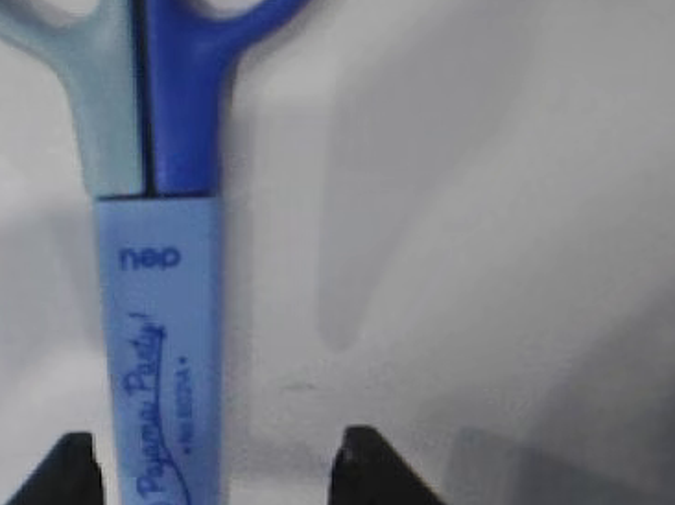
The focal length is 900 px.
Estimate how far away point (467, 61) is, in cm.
12.9
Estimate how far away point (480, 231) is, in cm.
13.5
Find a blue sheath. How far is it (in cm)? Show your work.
Pixel: (157, 244)
Edge pixels: (113, 406), (218, 406)
Span in pixels = 218 - 113 = 105 px
True span ≈ 1.6 cm
Distance = focal length * true span / span in pixels = 900 * 1.6 / 105 = 13.7 cm
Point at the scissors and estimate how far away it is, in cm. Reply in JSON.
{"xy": [141, 65], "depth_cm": 12.9}
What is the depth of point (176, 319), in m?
0.134
